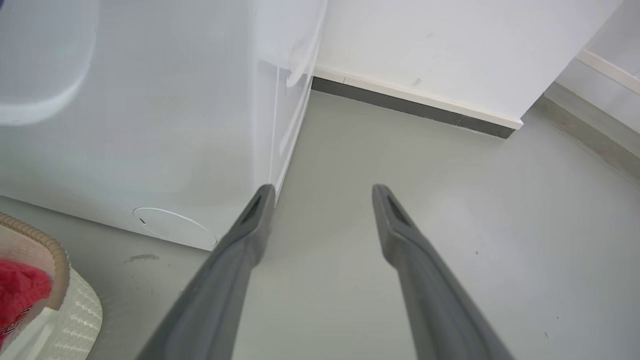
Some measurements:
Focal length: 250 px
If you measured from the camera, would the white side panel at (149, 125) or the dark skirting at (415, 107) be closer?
the white side panel
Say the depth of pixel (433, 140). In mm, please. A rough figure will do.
752 mm
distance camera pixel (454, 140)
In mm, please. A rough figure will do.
771 mm
